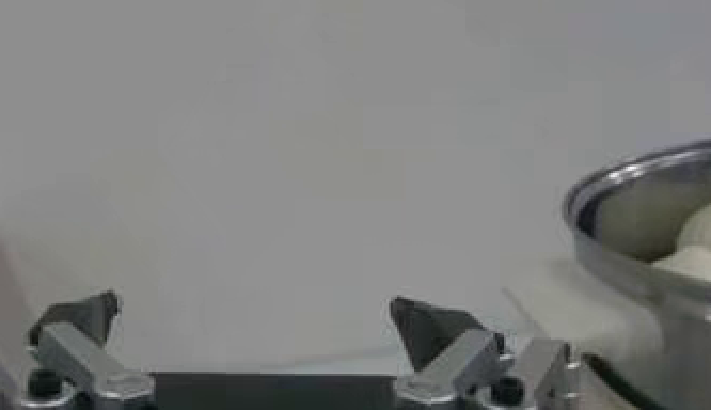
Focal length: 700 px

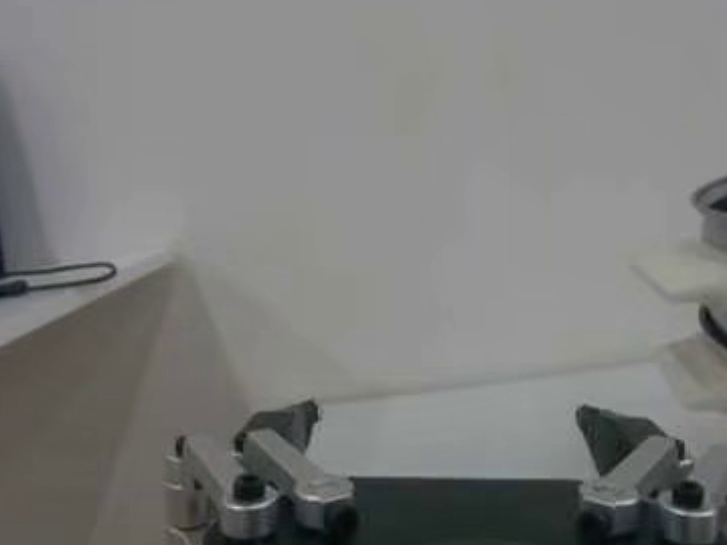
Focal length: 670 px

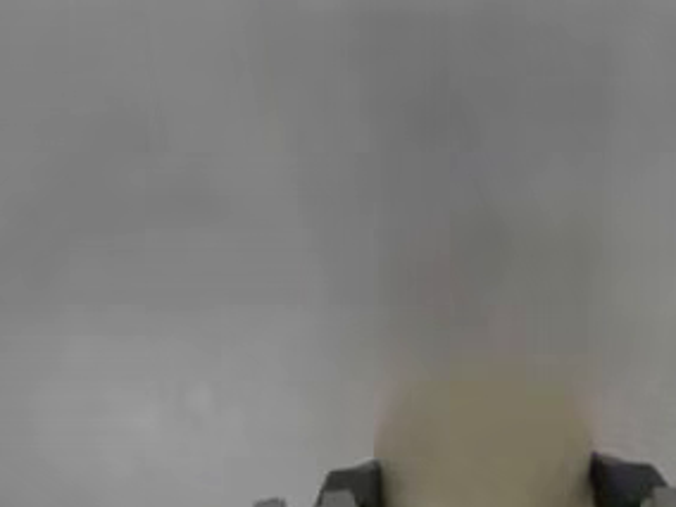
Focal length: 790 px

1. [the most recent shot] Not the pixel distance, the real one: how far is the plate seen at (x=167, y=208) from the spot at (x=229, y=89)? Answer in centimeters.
Looks like 3.8 centimetres.
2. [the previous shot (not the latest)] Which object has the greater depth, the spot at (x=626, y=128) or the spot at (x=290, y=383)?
The spot at (x=290, y=383) is the more distant one.
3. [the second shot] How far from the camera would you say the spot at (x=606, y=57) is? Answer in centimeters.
Estimated at 64.6 centimetres.
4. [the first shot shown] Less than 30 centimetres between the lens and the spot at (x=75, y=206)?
nope
